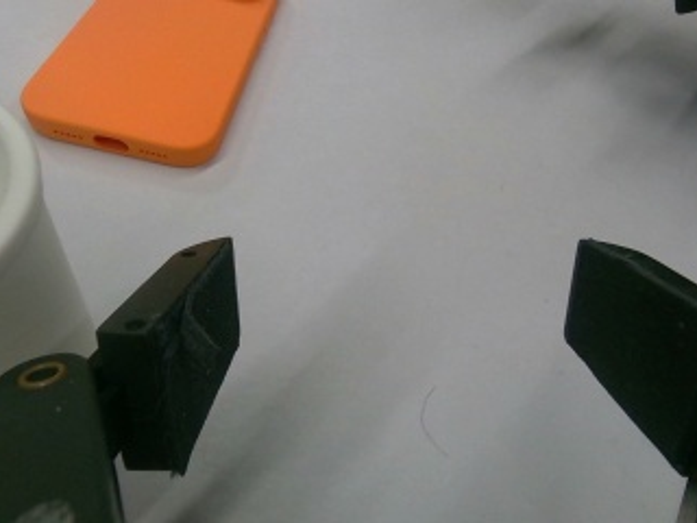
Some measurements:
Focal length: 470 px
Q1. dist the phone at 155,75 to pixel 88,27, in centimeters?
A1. 4.1 centimeters

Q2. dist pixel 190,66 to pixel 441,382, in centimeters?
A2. 16.5 centimeters

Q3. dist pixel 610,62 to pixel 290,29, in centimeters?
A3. 20.6 centimeters

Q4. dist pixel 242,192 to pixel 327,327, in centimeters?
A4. 6.5 centimeters

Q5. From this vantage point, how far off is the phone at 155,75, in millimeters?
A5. 195 millimeters

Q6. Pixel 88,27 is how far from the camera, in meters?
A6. 0.203 meters

